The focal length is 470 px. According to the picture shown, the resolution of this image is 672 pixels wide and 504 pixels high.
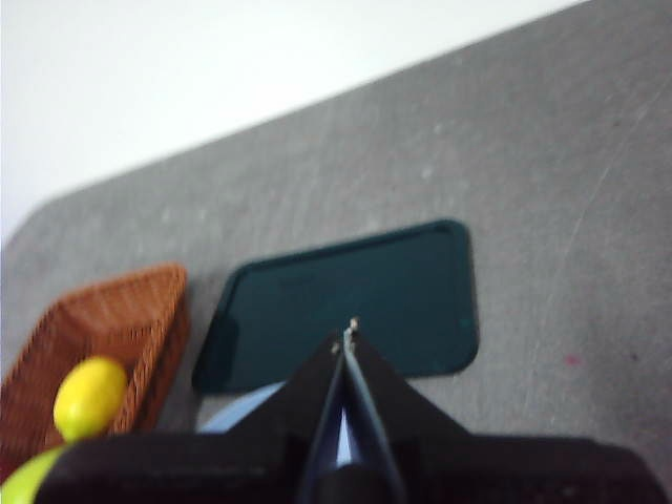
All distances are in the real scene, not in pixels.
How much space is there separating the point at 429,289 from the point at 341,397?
306 mm

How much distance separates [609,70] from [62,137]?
0.877m

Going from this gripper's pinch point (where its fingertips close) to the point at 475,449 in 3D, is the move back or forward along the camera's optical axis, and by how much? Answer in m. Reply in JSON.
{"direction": "back", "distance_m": 0.067}

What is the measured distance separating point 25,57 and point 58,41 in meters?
0.072

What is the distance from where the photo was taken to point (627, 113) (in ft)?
1.500

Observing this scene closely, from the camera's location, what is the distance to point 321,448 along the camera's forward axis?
8.7 centimetres

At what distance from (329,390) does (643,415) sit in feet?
0.902

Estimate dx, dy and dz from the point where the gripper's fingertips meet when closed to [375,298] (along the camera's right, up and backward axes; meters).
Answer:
(0.027, -0.014, -0.301)

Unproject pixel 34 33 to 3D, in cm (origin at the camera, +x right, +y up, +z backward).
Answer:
(-48.4, 34.0, -73.6)

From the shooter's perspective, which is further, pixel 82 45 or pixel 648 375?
pixel 82 45

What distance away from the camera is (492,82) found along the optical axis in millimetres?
589

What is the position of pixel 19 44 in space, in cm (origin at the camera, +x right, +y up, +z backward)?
(-51.7, 32.8, -75.1)

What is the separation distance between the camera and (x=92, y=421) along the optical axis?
41.1cm

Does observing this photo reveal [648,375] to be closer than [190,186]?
Yes

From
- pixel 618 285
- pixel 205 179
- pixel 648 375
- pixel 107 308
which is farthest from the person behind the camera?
pixel 205 179

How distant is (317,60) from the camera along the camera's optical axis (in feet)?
2.387

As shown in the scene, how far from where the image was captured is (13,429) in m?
0.453

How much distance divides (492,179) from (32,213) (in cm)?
91.9

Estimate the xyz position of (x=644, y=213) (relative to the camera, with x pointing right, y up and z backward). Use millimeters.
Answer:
(237, 29, -377)

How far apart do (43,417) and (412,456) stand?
54.4cm

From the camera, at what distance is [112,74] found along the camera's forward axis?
77.4 cm

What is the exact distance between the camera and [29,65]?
0.775 meters

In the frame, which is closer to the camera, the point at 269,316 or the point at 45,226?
the point at 269,316

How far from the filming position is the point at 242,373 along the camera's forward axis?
43.2 cm

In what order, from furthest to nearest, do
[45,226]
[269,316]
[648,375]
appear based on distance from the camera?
[45,226]
[269,316]
[648,375]

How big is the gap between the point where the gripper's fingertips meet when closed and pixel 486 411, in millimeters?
240

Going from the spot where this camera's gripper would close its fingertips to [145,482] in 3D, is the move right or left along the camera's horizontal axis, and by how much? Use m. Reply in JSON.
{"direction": "left", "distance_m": 0.023}
